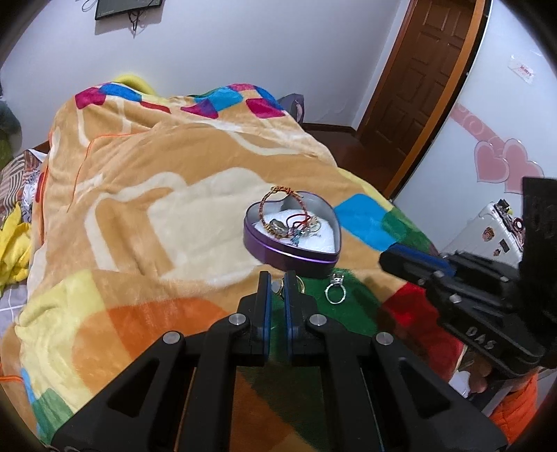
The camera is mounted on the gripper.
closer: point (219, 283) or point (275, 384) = Point (275, 384)
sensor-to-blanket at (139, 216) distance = 20.2 cm
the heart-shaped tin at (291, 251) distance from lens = 18.9 cm
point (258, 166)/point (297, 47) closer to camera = Point (258, 166)
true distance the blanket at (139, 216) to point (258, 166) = 18.0 cm
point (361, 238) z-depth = 25.5 cm
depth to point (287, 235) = 21.4 cm
